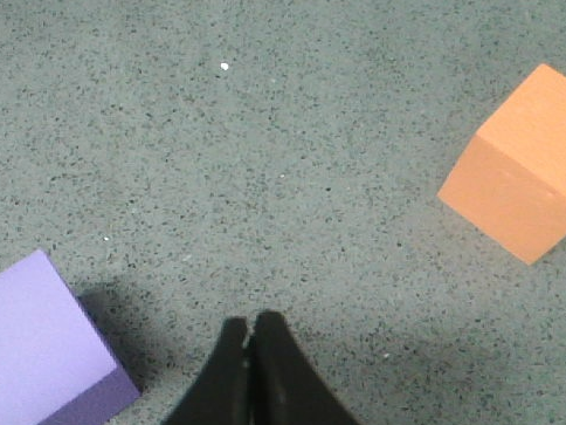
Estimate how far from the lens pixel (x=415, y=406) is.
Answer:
275 mm.
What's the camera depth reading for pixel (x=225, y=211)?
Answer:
311 mm.
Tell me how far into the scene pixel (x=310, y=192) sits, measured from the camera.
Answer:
321 mm.
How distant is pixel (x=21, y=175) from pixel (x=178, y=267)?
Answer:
103 mm.
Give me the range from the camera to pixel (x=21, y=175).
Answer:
311 mm.
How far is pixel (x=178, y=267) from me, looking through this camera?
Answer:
295 mm.
